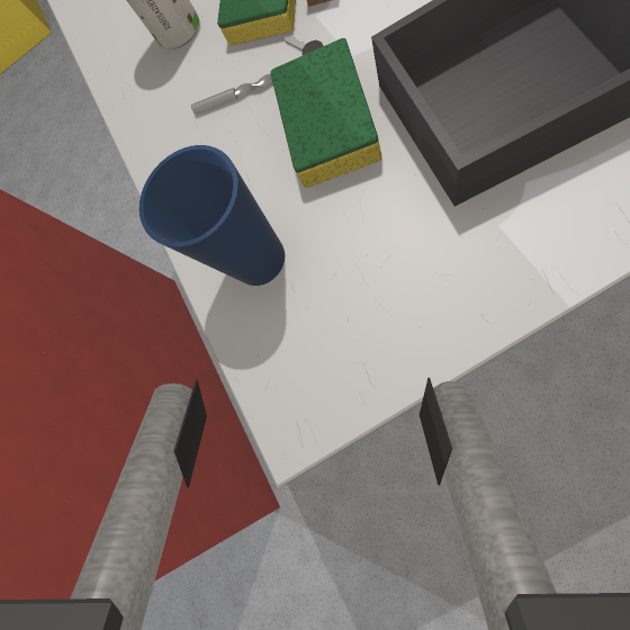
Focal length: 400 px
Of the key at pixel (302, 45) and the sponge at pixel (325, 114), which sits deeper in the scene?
the key
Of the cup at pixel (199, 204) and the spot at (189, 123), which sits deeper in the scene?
the spot at (189, 123)
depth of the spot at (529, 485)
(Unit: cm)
88.7 centimetres
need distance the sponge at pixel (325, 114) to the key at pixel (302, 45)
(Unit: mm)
114 millimetres
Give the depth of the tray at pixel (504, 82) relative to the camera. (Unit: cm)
32.1 centimetres
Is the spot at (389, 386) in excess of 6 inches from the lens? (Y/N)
Y
